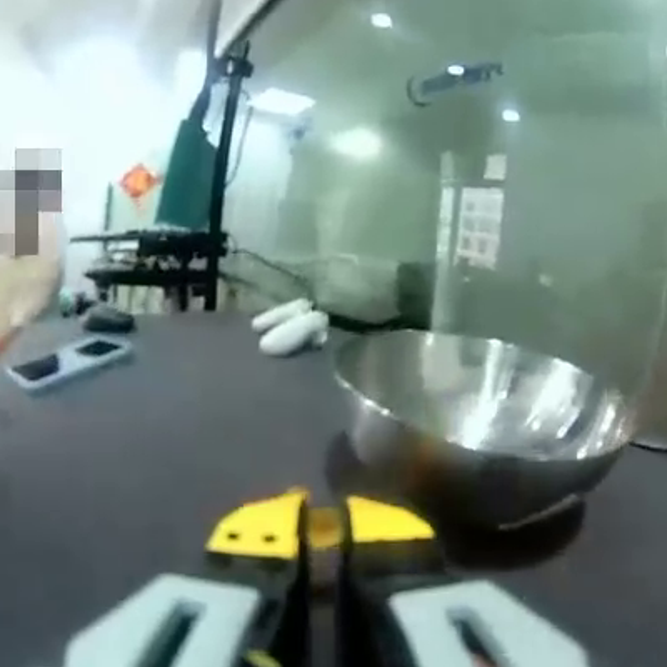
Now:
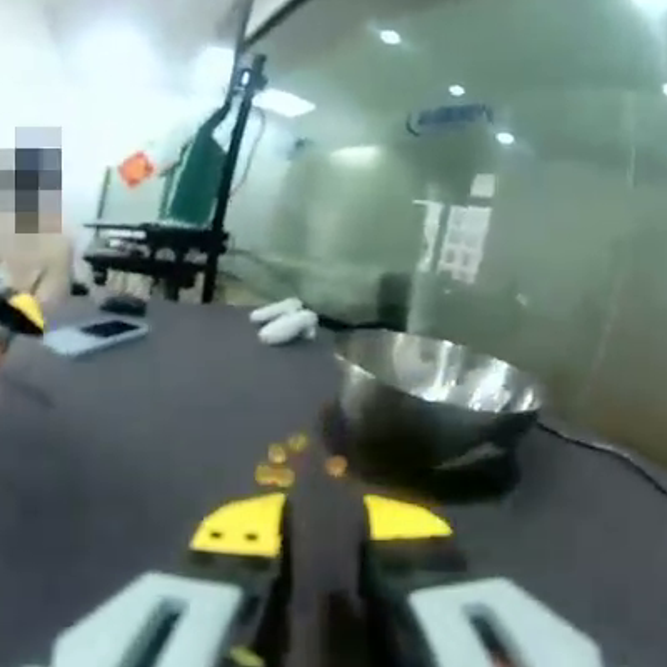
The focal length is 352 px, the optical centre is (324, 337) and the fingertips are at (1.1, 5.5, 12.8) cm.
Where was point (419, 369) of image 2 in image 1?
[458, 378]
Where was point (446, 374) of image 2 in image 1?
[495, 383]
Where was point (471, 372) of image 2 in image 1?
[527, 379]
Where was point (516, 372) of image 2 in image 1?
[581, 375]
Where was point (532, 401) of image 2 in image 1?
[615, 416]
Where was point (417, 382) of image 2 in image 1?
[457, 395]
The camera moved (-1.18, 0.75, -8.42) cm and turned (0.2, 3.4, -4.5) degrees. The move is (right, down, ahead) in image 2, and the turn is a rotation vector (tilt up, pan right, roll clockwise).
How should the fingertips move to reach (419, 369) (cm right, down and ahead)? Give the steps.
Match in image 1: (458, 378)
Lens distortion: small
With the camera's turn undone = (458, 378) rotated by (-0.2, -3.4, 4.5) degrees = (431, 388)
Parallax in y = 388 − 369 = 19 px
Pixels from centre = 388 − 337 = 51 px
Depth = (focal length × move down − pixels from centre × move ahead) ÷ parallax = (352 × 0.75 − 51 × (-8.42)) ÷ 19 = (264 − (-429.42)) ÷ 19 = 693.42 ÷ 19 = 36.5 cm
Right of the camera ≈ 10.1 cm
Down from the camera ≈ 3.4 cm
Offset = (right, down, depth) − fingertips = (10.1, 3.4, 36.5) − (1.1, 5.5, 12.8) = (9.0, -2.1, 23.7) cm
If I closed now, would that point be between the fingertips? no
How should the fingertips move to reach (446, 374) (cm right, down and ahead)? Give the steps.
Match in image 1: (495, 383)
Lens distortion: too large to triangulate
Estimated depth ≈ 35.6 cm
Right of the camera ≈ 12.9 cm
Down from the camera ≈ 3.9 cm
Offset = (right, down, depth) − fingertips = (12.9, 3.9, 35.6) − (1.1, 5.5, 12.8) = (11.8, -1.6, 22.8) cm
If I closed now, would that point be between the fingertips? no
